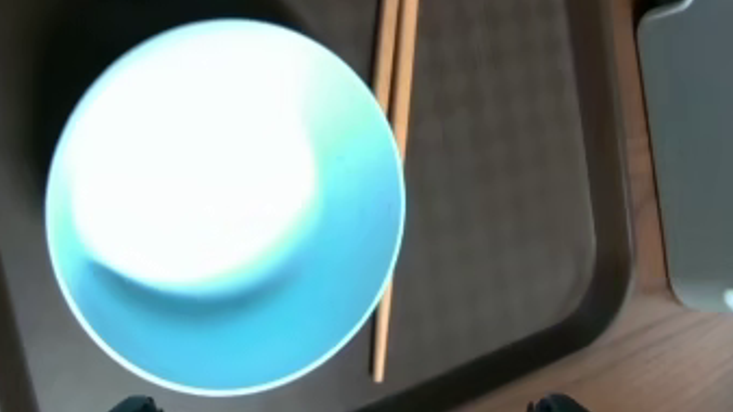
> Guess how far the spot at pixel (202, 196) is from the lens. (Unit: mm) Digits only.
258
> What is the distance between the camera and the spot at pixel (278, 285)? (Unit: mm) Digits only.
266
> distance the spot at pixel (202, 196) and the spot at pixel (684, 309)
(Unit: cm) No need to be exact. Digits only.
29
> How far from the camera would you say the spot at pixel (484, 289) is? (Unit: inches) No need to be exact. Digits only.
13
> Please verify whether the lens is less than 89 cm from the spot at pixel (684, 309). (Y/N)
Y
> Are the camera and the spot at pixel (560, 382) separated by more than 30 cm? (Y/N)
Y
